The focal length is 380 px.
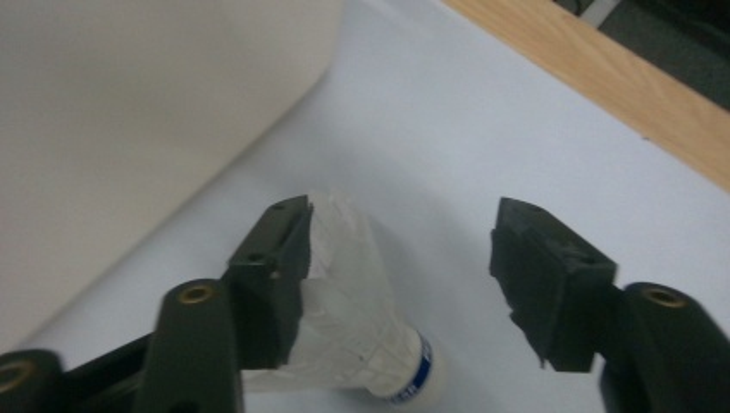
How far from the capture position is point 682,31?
130.8 cm

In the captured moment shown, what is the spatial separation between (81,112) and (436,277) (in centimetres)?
13.4

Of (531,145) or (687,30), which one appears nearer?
(531,145)

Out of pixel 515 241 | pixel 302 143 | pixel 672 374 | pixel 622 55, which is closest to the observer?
pixel 672 374

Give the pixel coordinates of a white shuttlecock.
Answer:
(353, 319)

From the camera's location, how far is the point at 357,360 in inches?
4.59

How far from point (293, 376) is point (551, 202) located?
0.147 m

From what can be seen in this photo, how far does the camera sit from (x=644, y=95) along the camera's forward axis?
0.855ft

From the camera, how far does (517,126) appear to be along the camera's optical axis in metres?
0.203

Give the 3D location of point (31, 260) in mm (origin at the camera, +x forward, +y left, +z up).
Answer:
(98, 88, -15)

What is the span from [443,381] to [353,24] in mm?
188

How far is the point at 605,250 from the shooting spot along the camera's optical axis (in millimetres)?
182

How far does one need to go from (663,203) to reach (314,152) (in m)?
0.187

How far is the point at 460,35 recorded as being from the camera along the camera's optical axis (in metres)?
0.224

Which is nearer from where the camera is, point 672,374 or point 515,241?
point 672,374

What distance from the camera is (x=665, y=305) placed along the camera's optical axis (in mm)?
62

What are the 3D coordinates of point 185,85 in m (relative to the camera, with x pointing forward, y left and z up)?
(0.101, 0.049, 0.033)

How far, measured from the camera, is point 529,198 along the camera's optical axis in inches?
7.34
